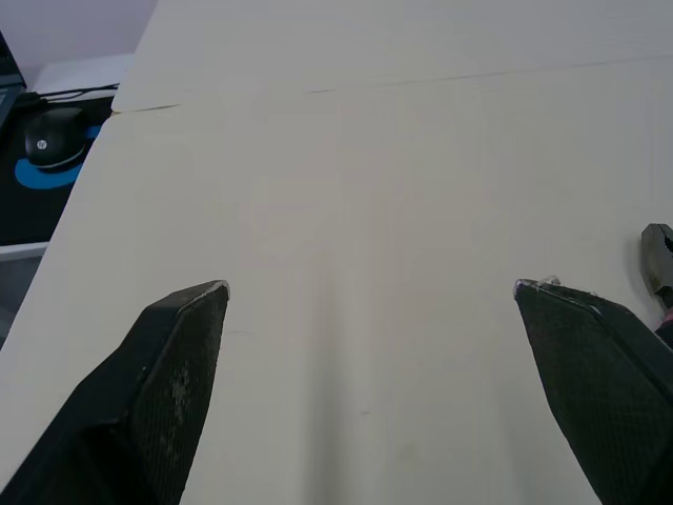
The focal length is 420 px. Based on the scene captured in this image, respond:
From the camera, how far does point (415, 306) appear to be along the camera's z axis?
0.209 meters

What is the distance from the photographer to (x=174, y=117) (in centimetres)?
34.4

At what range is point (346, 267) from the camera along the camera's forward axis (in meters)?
0.229

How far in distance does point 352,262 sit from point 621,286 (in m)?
0.138

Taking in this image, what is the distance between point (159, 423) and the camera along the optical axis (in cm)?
6.1

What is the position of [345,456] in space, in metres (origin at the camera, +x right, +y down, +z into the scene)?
(0.002, 0.085, 0.173)

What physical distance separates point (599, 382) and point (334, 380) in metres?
0.136

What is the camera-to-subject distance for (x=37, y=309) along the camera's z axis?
0.237m

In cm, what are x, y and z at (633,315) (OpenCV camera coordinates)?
(5.0, 1.1, 7.0)

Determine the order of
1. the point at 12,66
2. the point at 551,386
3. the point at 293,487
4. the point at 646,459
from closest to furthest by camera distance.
the point at 646,459 < the point at 551,386 < the point at 293,487 < the point at 12,66

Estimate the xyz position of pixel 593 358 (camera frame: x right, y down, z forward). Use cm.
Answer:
(4.4, 1.8, 7.1)

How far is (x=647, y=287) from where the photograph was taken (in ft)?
0.678

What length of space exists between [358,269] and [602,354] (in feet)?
0.533

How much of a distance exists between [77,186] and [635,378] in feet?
1.135

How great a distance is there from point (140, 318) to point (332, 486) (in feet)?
0.424

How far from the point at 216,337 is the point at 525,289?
0.235 feet

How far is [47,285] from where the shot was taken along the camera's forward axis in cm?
24.8

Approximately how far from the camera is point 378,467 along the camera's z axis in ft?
0.551

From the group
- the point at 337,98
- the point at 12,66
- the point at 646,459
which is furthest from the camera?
the point at 12,66

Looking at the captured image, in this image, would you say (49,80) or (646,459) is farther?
(49,80)

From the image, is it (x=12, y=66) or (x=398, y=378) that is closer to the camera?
(x=398, y=378)

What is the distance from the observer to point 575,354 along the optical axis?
0.251 feet

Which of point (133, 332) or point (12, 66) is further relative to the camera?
point (12, 66)
